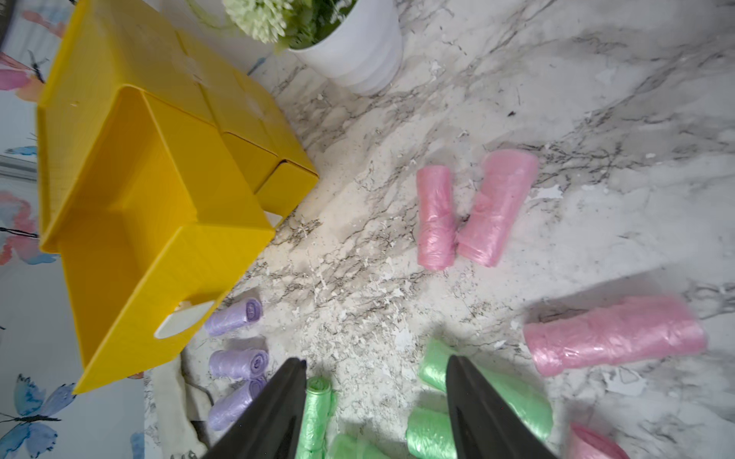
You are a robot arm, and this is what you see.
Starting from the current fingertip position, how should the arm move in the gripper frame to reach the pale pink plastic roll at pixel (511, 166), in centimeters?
Right 12.7 centimeters, up 3.0 centimeters, forward 17.1 centimeters.
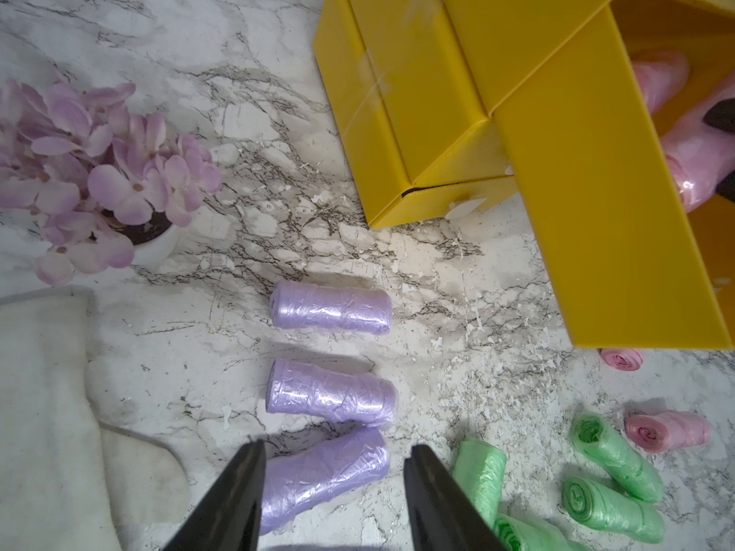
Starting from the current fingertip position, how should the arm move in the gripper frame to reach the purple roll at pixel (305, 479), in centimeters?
Left 1.9 centimeters, down 12.0 centimeters, forward 6.9 centimeters.
